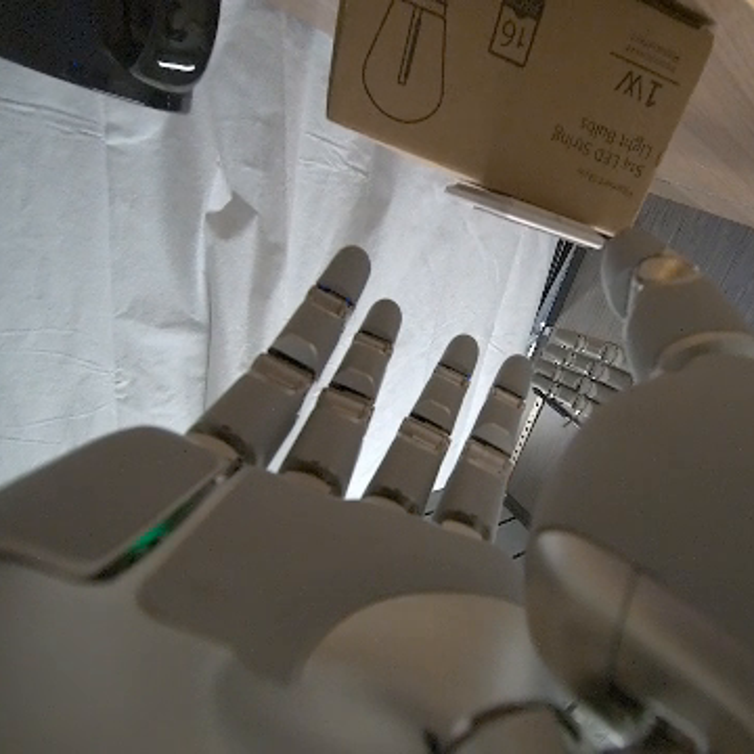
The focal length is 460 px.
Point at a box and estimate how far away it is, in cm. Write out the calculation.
Pixel: (520, 95)
Edges: (334, 121), (677, 121)
Apparent size = 677 - 334 = 343 px
True size ≈ 15.2 cm
Depth = focal length * true size / apparent size = 460 * 15.2 / 343 = 20.4 cm
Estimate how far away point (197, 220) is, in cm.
62.1
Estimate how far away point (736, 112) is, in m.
0.284
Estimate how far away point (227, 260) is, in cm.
66.1
